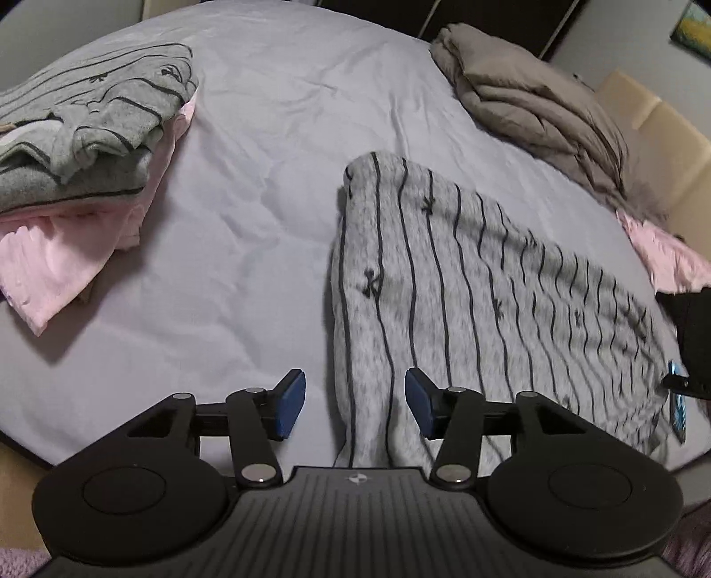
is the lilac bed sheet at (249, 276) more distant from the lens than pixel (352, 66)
No
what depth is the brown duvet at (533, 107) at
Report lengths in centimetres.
Depth: 59.3 centimetres.
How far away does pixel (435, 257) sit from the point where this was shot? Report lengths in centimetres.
Roughly 24.7 centimetres from the viewpoint.
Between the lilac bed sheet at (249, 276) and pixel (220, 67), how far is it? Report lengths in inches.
I'd say 15.3 inches.
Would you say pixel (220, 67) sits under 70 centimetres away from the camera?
Yes
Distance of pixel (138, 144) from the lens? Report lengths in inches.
Roughly 4.9 inches.
